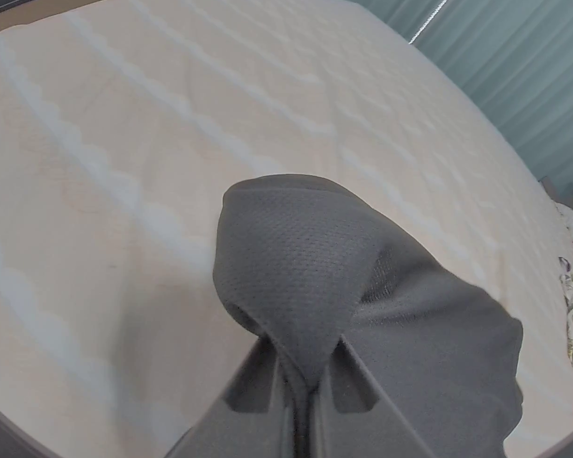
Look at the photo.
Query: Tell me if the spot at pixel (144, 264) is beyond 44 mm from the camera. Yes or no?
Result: Yes
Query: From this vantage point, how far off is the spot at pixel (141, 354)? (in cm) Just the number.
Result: 9.4
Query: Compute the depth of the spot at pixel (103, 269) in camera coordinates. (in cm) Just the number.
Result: 9.9
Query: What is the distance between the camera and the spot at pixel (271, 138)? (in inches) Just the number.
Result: 7.2
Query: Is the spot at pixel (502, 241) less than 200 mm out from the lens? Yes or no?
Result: No
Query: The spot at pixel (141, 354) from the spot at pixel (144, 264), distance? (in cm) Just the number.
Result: 4.2
